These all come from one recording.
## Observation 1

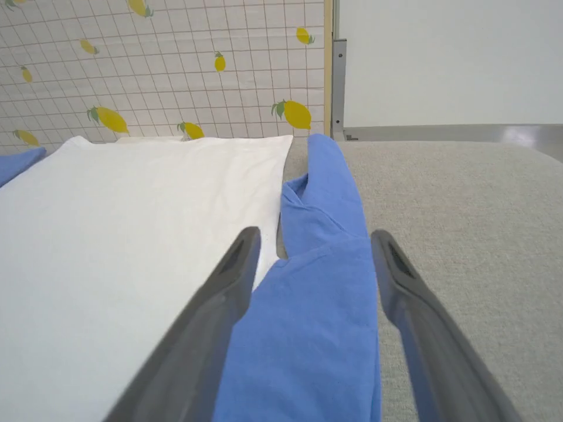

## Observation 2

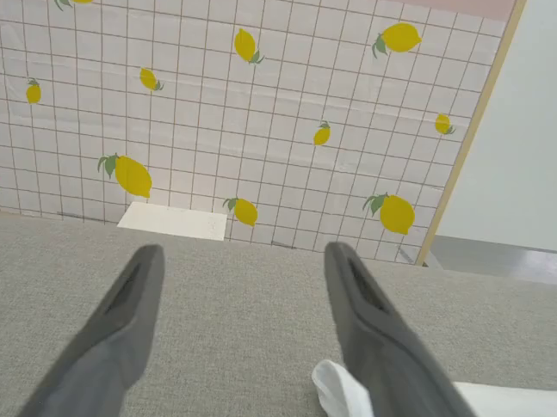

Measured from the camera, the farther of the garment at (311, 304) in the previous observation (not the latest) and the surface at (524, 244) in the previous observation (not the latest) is the surface at (524, 244) in the previous observation (not the latest).
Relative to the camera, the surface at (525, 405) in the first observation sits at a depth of 144 millimeters.
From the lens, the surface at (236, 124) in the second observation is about 887 millimeters away.
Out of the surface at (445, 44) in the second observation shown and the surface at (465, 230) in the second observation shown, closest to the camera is the surface at (445, 44) in the second observation shown.
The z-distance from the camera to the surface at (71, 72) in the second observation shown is 819 millimeters.
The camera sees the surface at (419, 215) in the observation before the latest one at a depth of 264 millimeters.
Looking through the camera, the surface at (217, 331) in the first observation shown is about 72 millimeters away.
